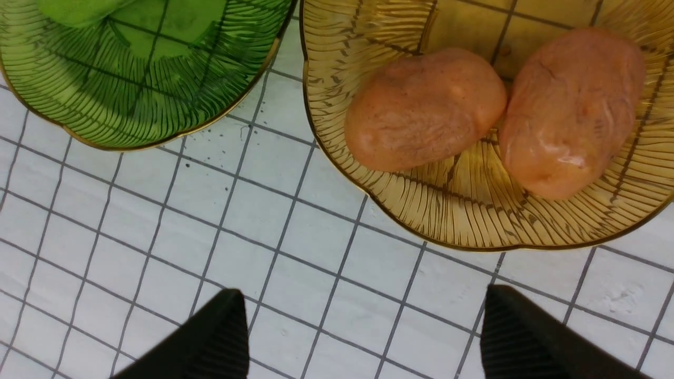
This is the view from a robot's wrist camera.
Please determine whether the spot at (562, 309) is closer to the camera than the spot at (98, 357). -> yes
How far off is the spot at (620, 182) from whoever took this picture? No need to be exact. Reply in plain English. -> It's 284mm away.
Find the depth of the spot at (77, 112). No need to be exact. Reply in plain English. -> 358mm, roughly.
camera to the spot at (395, 303) distance pls
No need to be exact. Reply in plain English. -> Roughly 328mm from the viewpoint.
